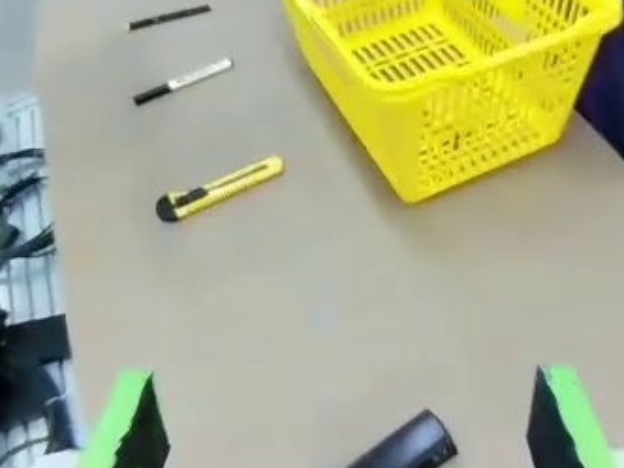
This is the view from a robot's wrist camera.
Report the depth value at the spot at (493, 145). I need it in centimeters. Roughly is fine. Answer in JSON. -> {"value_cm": 64}
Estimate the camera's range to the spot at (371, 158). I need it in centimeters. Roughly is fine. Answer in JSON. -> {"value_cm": 73}
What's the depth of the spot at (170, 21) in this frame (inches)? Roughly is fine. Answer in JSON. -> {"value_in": 38}
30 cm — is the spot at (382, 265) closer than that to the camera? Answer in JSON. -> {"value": false}
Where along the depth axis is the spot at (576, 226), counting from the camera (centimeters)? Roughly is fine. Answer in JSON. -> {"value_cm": 63}
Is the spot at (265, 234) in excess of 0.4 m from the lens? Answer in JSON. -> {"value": true}
